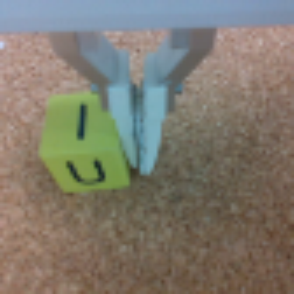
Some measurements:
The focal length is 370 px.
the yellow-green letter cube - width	3.6 cm
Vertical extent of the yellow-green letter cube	2.8 cm
